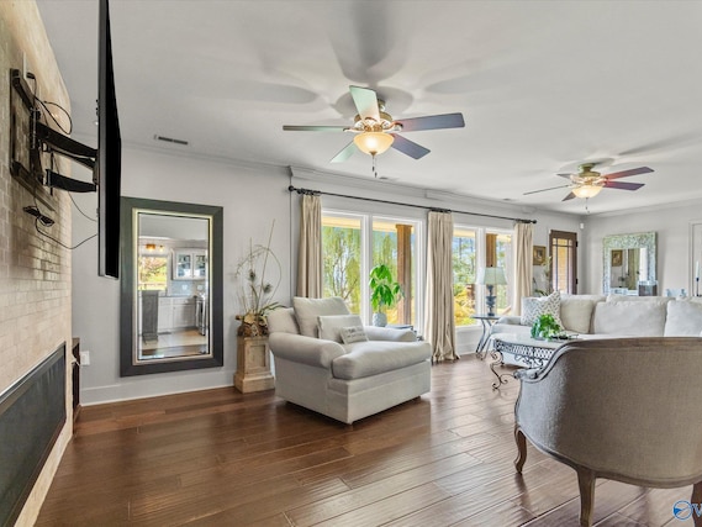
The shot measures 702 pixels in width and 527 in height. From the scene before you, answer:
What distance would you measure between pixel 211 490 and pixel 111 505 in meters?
0.49

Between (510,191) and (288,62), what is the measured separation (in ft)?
15.1

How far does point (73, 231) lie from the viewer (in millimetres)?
3578

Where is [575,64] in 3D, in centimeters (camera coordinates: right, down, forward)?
(138, -122, 245)

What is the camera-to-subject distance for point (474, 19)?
6.59 feet

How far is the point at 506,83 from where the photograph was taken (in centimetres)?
268

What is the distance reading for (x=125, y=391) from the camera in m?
3.82

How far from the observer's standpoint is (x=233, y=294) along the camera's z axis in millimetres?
4381

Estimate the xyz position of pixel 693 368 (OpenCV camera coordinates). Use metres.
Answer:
(1.43, 0.44, 1.66)

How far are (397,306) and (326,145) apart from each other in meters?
2.83

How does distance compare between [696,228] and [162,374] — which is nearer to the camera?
[162,374]

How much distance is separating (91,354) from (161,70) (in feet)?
8.67

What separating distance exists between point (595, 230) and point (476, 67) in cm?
695

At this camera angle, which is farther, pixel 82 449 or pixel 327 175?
pixel 327 175

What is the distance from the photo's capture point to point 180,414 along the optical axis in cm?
346

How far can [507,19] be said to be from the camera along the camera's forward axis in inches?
79.1

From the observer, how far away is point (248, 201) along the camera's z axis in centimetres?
452

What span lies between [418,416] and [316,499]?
1.49 m

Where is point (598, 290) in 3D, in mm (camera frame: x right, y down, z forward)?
(4943, 540, 7949)

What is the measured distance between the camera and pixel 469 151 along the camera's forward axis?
164 inches

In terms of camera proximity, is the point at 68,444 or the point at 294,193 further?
the point at 294,193

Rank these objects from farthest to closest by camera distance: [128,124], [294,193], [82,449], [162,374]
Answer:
1. [294,193]
2. [162,374]
3. [128,124]
4. [82,449]

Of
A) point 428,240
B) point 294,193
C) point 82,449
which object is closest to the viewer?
point 82,449
